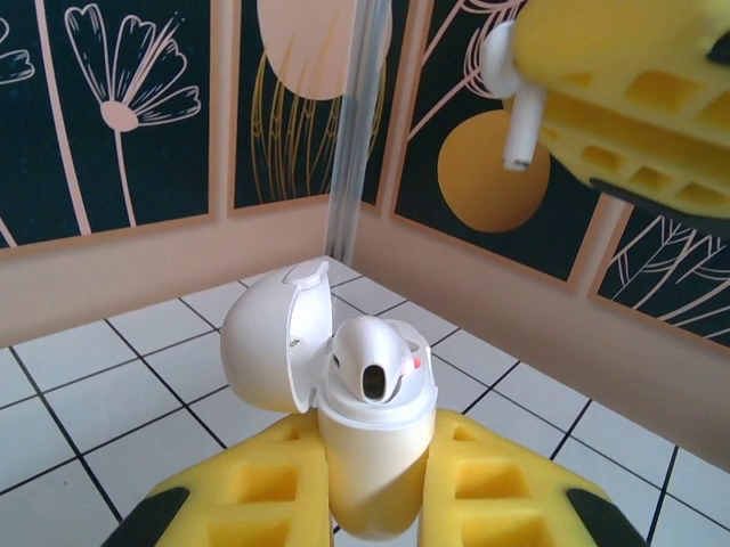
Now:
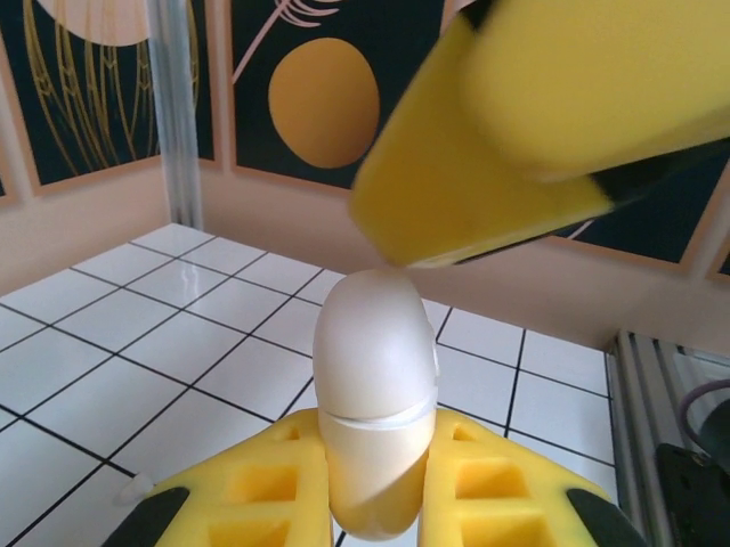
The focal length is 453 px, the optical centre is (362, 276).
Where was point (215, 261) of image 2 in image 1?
[356, 298]
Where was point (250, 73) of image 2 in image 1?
[426, 133]
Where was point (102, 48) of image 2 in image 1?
[305, 101]
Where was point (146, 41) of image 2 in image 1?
[341, 97]
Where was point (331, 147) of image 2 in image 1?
[490, 212]
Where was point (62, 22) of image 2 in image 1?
[282, 80]
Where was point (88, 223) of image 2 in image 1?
[260, 245]
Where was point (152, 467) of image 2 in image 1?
hidden
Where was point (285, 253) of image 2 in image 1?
[423, 303]
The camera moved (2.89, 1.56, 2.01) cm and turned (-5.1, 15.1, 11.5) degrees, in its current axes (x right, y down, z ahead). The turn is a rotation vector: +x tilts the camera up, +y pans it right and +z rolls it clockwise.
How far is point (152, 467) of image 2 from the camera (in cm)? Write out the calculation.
Same point in image 1: hidden, so can't triangulate
Depth by eye ≈ 36.5 cm
